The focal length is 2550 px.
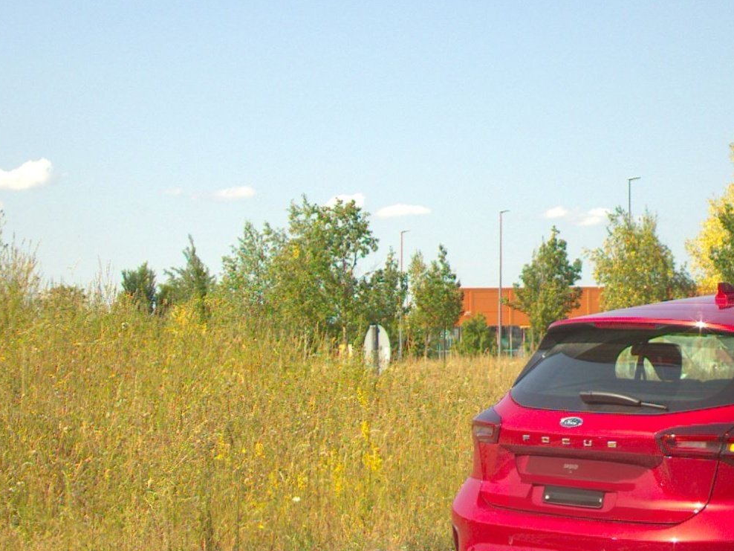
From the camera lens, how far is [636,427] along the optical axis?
8.67 meters

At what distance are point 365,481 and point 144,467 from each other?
4.24 feet

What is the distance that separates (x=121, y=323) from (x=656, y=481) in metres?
13.4

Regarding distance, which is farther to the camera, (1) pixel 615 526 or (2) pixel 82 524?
(2) pixel 82 524

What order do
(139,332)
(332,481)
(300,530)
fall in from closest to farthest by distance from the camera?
(300,530)
(332,481)
(139,332)

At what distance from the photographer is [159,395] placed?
56.9 ft

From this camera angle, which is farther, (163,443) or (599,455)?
(163,443)

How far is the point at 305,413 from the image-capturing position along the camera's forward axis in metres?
17.1

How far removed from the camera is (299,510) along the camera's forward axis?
1354cm

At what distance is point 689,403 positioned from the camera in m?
8.74

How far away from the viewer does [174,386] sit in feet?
56.2

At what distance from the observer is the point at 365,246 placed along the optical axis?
75590mm

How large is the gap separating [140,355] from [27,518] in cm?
566

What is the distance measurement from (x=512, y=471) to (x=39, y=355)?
10.5 metres

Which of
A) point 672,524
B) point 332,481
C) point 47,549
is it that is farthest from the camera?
point 332,481

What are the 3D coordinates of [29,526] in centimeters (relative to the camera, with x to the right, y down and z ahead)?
(-177, 130, 1333)

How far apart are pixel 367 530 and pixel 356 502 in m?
0.39

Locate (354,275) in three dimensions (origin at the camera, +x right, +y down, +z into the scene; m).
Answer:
(-0.36, -0.01, 76.15)

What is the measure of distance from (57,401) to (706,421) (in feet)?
27.7

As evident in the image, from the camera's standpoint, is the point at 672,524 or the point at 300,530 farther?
the point at 300,530

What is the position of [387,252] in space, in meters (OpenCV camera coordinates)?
(0.60, -0.68, 74.99)

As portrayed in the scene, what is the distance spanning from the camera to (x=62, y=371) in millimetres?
17946

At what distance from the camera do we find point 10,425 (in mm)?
14915
